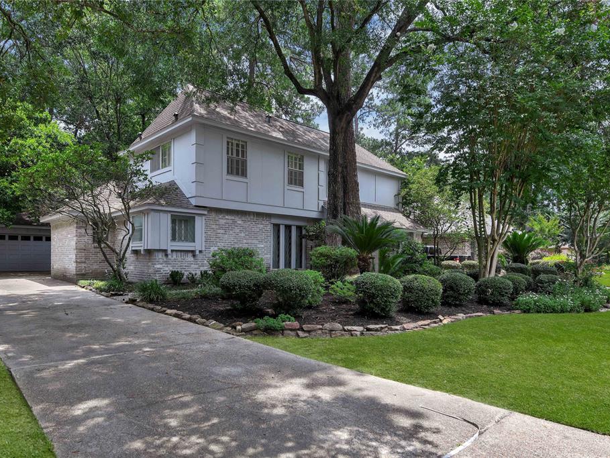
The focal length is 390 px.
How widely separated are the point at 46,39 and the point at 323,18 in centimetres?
830

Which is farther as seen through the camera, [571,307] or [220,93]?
[220,93]

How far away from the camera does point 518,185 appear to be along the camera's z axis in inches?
407

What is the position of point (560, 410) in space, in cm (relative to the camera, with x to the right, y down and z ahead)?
(224, 159, 351)

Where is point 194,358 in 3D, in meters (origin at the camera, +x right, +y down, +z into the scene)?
(-1.40, 1.63, 4.91)

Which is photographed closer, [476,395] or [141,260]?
[476,395]

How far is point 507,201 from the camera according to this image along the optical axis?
10.6 m

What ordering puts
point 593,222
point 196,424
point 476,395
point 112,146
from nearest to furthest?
point 196,424
point 476,395
point 593,222
point 112,146

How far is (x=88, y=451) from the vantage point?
104 inches

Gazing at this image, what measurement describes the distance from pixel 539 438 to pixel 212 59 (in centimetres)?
1257

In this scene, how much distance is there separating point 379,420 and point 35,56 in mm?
9855

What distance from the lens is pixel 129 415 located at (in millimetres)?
3216

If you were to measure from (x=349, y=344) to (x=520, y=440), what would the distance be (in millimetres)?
3002

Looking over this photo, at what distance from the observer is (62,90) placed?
63.8ft

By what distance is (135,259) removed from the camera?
517 inches

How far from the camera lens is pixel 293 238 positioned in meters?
16.6

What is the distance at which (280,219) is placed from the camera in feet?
52.4

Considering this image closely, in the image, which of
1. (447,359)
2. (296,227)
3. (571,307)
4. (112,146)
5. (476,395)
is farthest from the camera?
(112,146)

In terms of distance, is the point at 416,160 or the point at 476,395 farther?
the point at 416,160

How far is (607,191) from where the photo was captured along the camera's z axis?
10430 mm

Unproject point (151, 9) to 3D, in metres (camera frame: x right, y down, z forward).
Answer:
(-3.50, -5.02, 8.88)

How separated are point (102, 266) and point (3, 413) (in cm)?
1310

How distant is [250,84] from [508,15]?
760cm
